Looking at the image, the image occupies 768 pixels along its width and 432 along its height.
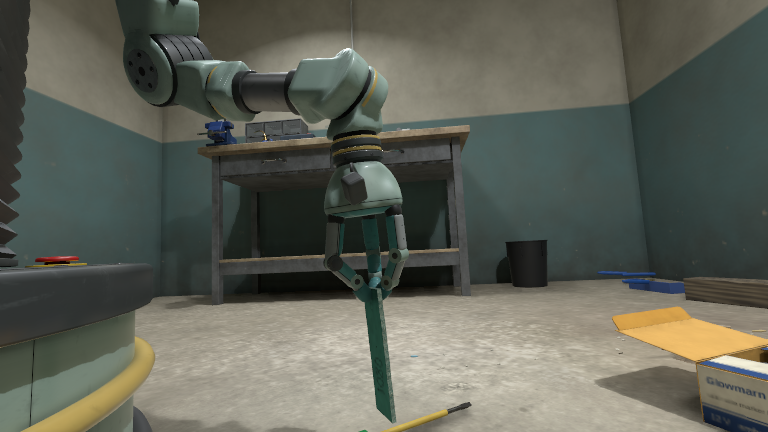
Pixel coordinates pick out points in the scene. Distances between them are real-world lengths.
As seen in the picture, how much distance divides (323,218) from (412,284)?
2.539 ft

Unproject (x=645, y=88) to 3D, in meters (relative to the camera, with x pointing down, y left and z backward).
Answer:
(-0.789, -1.618, -2.185)

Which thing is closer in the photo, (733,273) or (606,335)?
(606,335)

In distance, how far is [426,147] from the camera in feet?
6.23

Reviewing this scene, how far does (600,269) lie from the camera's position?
2.28 metres

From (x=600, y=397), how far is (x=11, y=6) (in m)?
0.92

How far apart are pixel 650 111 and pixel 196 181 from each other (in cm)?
308.3

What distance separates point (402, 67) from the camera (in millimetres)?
2548

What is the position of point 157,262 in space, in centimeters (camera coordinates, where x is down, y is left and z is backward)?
(33.9, 164.9, -257.1)

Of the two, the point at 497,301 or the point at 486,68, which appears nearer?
the point at 497,301

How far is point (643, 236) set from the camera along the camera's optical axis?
7.458ft

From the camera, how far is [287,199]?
2545mm

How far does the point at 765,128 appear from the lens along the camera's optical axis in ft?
4.77

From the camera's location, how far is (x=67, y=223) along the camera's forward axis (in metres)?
1.93

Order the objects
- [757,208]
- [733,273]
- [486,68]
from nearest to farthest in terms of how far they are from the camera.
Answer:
[757,208]
[733,273]
[486,68]

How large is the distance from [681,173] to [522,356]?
182.4 centimetres

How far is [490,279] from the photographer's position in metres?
2.35

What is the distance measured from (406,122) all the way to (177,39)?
2.12m

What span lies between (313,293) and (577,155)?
1.98m

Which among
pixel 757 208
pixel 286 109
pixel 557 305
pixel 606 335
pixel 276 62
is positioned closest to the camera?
pixel 286 109

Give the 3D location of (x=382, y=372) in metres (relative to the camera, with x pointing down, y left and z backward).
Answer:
(0.178, 0.002, -0.401)

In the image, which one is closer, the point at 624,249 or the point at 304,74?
the point at 304,74

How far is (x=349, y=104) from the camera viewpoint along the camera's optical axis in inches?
15.30
